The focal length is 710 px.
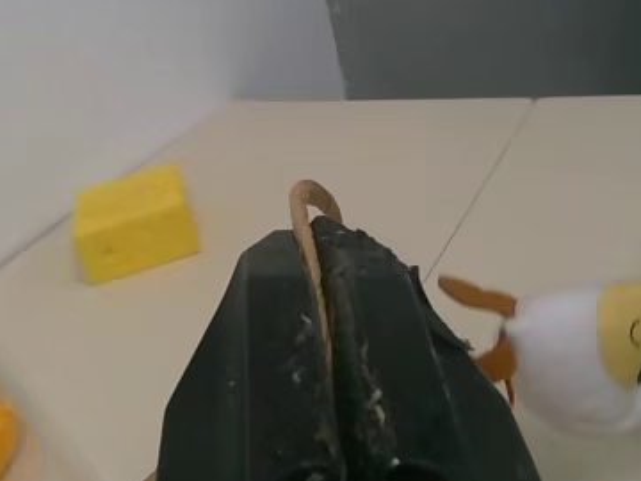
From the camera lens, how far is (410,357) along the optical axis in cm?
6.7

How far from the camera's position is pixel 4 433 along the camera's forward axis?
0.403 metres

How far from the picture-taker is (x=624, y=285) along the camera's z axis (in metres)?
0.248

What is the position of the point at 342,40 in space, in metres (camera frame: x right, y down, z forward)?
(0.034, -0.302, 1.040)

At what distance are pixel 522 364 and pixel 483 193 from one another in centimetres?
32.6

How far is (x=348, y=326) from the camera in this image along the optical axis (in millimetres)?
70

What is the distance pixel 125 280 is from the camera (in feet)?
1.867

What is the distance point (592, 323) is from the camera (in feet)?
0.799

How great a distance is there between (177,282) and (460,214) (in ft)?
0.742

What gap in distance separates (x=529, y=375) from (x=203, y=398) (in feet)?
0.686

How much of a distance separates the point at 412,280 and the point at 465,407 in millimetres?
19

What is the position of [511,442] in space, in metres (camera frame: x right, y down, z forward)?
(0.017, 0.018, 0.064)

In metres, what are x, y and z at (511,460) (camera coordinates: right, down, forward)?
(0.016, 0.019, 0.063)

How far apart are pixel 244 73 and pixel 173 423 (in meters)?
0.855

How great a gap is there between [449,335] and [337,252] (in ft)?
0.055

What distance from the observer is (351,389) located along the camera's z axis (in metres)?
0.064

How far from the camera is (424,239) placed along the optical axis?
0.525 metres

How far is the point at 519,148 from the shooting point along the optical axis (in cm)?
61.5
